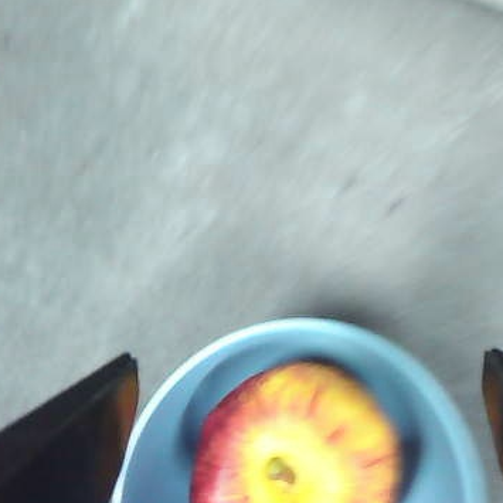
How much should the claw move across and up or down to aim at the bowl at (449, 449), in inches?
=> 1.9 to the right and 3.2 down
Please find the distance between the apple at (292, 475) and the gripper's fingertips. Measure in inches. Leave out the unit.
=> 3.9
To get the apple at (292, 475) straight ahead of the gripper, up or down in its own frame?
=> down
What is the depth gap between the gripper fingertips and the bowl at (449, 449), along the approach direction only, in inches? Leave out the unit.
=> 2.8
